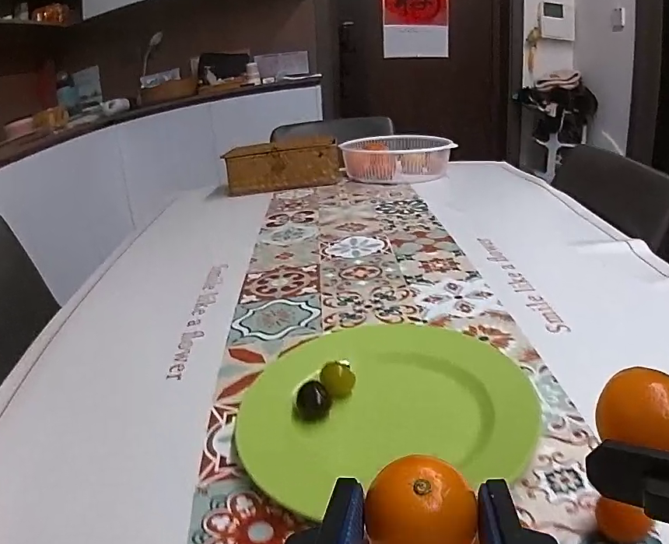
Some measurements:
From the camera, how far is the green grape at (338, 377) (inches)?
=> 14.2 in
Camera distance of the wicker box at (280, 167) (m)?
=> 1.068 m
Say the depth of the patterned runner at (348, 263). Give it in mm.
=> 633 mm
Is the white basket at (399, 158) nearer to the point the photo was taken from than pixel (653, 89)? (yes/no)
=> yes
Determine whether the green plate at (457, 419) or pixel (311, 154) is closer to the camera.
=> the green plate at (457, 419)
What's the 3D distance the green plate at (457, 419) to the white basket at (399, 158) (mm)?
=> 773 mm
